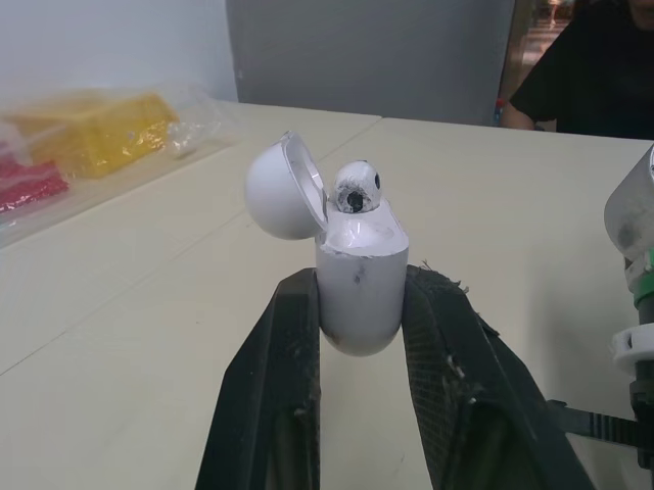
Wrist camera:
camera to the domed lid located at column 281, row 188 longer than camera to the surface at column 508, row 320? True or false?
false
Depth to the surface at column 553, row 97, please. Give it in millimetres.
That's 874 mm.
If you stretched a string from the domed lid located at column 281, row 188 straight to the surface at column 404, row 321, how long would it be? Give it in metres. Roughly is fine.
Estimated: 0.04 m.
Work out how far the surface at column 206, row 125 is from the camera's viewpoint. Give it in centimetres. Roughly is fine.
It's 56 cm away.
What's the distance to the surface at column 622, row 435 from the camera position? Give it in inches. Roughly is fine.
Depth: 5 in.
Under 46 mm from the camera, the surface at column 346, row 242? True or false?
false
